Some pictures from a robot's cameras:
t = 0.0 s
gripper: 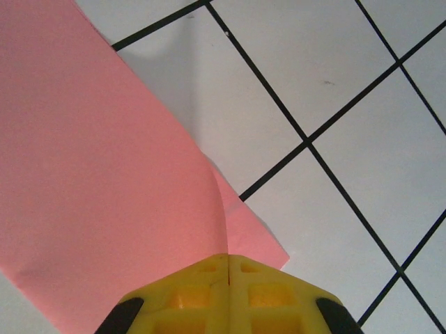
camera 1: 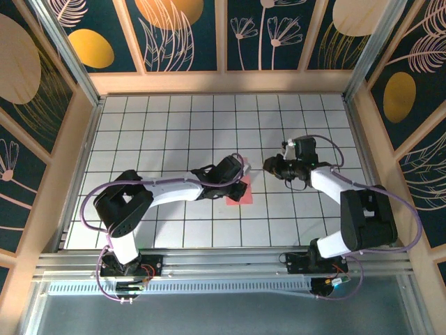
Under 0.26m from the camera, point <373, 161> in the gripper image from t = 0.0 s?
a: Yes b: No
a

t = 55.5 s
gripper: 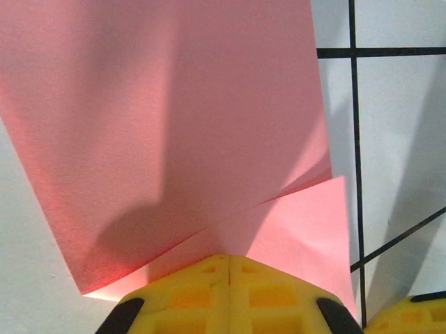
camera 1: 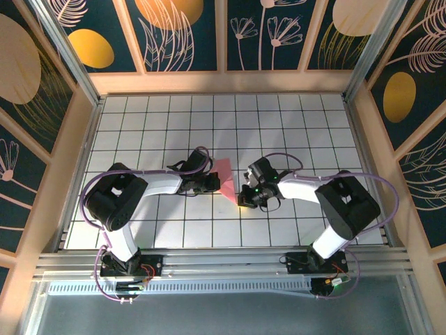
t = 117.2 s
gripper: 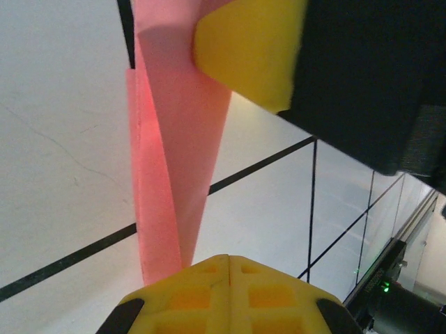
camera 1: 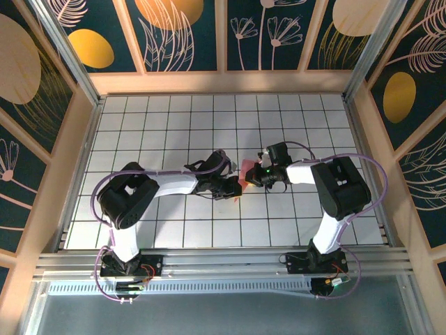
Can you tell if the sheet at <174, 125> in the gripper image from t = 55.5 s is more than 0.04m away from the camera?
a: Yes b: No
a

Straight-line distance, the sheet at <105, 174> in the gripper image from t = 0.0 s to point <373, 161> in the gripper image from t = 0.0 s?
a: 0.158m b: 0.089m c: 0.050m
a

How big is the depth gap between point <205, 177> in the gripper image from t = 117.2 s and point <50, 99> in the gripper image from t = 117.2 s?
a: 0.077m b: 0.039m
b

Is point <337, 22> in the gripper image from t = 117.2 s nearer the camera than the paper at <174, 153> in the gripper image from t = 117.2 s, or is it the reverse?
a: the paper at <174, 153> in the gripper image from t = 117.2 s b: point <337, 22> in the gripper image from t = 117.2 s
b

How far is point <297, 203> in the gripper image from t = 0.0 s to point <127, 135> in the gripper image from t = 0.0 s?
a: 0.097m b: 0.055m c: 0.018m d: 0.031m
a

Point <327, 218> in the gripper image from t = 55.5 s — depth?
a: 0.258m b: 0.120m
b

